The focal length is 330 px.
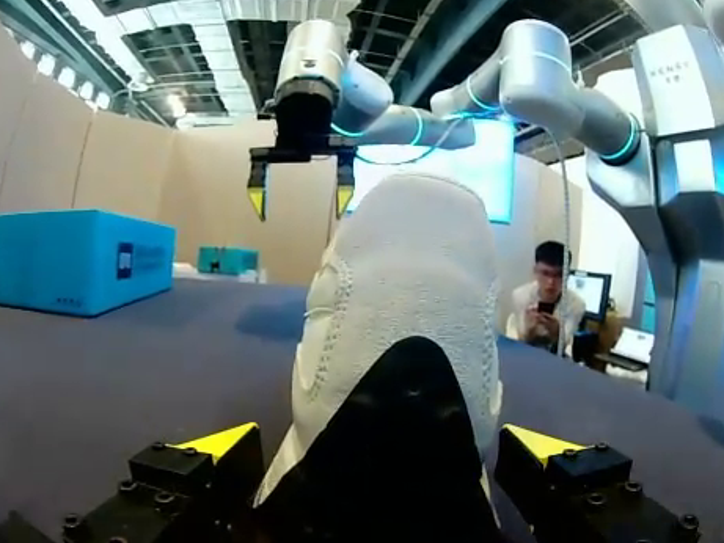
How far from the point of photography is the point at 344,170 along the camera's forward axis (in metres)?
0.39

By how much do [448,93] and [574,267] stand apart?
101.40 inches

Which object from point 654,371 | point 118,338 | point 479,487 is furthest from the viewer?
point 654,371

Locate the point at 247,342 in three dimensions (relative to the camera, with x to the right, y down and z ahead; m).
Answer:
(-0.124, 0.075, 0.338)

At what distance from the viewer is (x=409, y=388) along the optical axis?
69 millimetres

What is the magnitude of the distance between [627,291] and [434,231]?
2863mm

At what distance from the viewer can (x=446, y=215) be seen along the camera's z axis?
0.287 feet

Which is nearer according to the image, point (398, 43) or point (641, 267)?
point (641, 267)

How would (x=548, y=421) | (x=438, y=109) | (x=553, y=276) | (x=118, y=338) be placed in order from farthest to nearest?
(x=553, y=276), (x=438, y=109), (x=118, y=338), (x=548, y=421)

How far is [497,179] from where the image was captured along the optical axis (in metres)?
1.78

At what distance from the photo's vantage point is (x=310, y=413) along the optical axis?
0.265 feet

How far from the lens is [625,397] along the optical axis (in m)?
0.23

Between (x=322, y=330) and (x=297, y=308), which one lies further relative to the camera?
(x=297, y=308)

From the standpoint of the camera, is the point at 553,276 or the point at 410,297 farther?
the point at 553,276

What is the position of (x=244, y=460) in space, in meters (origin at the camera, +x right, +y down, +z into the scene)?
(-0.037, 0.056, 0.084)

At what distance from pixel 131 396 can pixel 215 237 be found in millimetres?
2485

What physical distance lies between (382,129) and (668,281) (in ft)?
2.24

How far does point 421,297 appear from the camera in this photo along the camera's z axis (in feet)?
0.26

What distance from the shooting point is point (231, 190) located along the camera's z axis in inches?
94.87

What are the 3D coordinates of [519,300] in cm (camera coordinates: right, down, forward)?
(89.9, 15.4, 175.2)

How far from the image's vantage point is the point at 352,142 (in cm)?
39.4

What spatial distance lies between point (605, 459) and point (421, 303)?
6.5cm

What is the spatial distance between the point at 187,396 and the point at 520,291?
1.84m
